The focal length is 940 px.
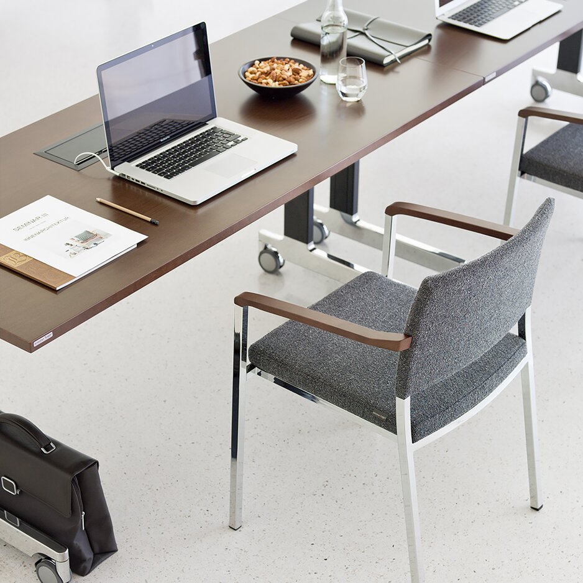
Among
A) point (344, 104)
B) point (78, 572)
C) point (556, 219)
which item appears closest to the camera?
point (78, 572)

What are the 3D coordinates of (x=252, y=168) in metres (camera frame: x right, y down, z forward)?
(-0.09, -0.28, 2.14)

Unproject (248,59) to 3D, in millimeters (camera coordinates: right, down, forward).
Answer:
(-123, -670, 2701)

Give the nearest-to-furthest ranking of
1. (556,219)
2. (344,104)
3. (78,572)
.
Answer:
(78,572) < (344,104) < (556,219)

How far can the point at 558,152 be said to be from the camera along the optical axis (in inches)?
111

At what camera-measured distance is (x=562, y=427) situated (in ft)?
8.25

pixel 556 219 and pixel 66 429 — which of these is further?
pixel 556 219

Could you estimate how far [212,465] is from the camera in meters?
2.41

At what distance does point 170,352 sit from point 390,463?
0.77 meters

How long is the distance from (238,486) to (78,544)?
38 centimetres

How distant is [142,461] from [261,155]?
0.85 meters

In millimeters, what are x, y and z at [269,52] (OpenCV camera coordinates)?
(-65, -699, 2738)

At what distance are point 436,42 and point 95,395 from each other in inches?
56.7

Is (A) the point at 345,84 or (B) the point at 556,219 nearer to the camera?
(A) the point at 345,84

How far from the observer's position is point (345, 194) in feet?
10.2

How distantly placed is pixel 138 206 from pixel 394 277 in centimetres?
126

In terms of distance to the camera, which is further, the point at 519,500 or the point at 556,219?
the point at 556,219

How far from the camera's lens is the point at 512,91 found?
169 inches

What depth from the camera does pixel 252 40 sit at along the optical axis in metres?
2.83

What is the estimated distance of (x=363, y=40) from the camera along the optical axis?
8.95 ft

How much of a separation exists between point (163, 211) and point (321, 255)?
42.1 inches

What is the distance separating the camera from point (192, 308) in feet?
9.79

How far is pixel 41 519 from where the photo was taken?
6.73 feet
